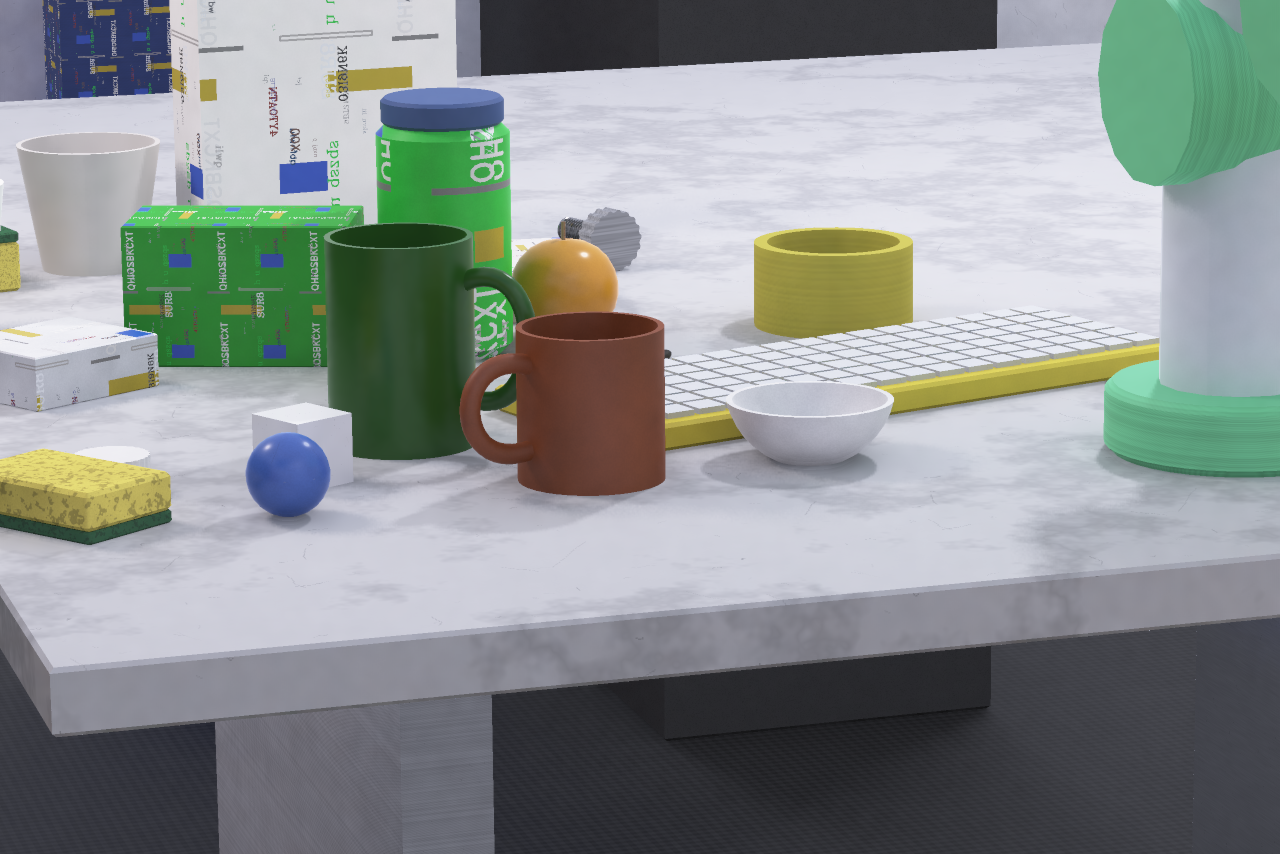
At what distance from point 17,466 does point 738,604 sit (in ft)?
1.23

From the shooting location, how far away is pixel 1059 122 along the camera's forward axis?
312.2 centimetres

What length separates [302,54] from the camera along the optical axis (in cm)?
257.0

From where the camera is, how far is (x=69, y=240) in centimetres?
255.3

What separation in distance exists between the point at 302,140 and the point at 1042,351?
56.3 centimetres

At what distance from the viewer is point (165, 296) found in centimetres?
229.1

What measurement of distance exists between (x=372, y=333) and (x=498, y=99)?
270 millimetres

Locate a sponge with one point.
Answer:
(80, 496)

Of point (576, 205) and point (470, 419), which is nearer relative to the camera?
point (470, 419)

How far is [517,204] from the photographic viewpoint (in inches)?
110.12

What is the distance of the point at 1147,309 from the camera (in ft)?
7.97

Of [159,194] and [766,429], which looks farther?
[159,194]

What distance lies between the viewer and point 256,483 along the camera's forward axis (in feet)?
6.40

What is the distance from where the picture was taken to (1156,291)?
248.2cm

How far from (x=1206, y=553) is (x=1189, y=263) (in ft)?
0.67

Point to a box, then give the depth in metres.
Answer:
(231,282), 2.287 metres

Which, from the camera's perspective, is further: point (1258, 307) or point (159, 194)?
point (159, 194)

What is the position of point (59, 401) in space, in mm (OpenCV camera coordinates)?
(-306, -13, 2201)

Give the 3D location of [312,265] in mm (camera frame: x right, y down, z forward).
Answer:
(-179, -88, 2282)
